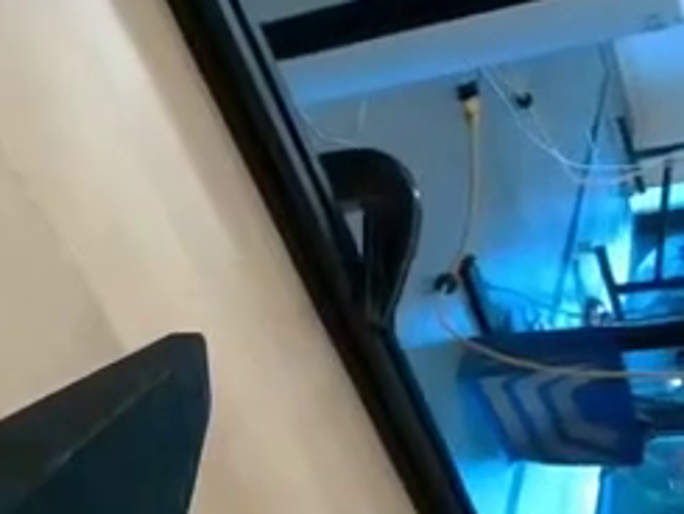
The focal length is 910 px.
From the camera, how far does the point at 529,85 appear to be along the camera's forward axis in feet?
11.960

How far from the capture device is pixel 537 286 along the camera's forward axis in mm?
3448

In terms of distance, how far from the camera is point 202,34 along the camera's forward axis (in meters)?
0.340

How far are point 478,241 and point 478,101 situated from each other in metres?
0.525

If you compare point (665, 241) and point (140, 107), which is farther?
point (665, 241)

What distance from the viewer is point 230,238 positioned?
13.71 inches

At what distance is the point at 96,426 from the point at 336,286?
30.7 centimetres

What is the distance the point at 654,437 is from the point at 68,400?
3106mm

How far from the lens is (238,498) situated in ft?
1.096

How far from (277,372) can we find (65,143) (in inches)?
5.07

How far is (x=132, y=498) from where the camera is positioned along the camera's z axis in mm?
90

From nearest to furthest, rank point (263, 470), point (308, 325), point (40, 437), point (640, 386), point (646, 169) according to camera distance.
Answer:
point (40, 437) < point (263, 470) < point (308, 325) < point (640, 386) < point (646, 169)

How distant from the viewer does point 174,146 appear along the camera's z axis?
1.073ft

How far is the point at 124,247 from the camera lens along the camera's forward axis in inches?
11.75

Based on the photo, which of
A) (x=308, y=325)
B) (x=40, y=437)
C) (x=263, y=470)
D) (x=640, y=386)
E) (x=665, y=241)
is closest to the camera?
(x=40, y=437)

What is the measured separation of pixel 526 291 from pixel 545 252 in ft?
1.105

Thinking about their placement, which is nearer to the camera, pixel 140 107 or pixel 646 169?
pixel 140 107

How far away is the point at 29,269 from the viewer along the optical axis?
264 millimetres

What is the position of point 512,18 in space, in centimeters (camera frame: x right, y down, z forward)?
(27.7, -38.5, 142.9)

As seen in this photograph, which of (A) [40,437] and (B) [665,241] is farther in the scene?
(B) [665,241]

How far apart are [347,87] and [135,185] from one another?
139.4 centimetres

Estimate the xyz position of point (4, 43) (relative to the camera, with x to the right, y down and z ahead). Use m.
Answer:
(-0.094, -0.061, 0.266)

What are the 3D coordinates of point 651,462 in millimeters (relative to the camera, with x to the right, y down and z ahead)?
(1070, 706, 3046)
